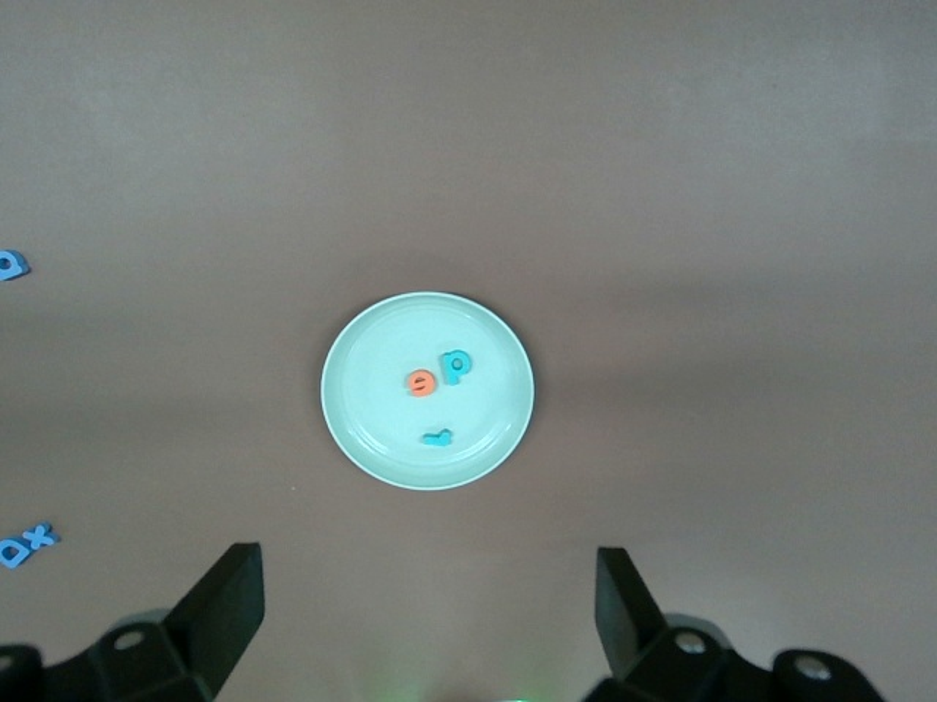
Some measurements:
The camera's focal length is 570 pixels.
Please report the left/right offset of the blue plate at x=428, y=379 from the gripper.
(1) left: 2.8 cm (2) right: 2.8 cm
(1)
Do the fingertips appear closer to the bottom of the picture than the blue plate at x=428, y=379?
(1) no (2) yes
(2)
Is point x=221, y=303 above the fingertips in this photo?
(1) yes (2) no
(1)
